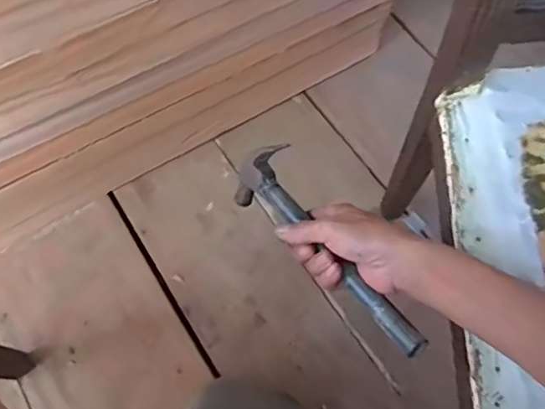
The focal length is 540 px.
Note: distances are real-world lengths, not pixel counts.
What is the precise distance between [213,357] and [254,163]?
0.396m

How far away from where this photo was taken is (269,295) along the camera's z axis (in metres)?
0.902

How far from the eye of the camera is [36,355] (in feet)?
2.725

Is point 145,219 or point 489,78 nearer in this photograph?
point 489,78

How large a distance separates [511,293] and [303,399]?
46.6 centimetres

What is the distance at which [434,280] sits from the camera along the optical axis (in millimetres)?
453

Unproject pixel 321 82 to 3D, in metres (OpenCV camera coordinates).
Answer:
(0.096, -0.242, 1.074)

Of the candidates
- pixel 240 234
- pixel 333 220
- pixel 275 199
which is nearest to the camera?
pixel 333 220

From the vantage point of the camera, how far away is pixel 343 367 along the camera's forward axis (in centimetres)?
84.3

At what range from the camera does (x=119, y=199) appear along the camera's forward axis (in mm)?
969

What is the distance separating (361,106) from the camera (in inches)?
42.07

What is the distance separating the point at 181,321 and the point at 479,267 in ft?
1.815

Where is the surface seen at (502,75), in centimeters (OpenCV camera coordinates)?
(25.3, -14.2, 60.3)

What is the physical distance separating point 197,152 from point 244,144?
93mm

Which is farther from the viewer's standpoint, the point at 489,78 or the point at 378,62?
the point at 378,62

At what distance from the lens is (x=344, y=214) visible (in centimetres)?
49.5

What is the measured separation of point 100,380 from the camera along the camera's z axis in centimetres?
82.4

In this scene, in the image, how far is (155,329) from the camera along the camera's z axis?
0.856 meters

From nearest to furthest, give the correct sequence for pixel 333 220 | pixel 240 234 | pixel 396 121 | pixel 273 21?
pixel 333 220
pixel 273 21
pixel 240 234
pixel 396 121

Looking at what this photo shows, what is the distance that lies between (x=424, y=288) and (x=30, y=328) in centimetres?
65.7

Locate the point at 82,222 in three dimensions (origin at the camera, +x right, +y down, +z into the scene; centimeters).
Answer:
(-32.7, 3.1, 91.6)

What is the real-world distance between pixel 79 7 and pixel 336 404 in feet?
2.135

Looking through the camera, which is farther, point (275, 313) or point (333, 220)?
point (275, 313)
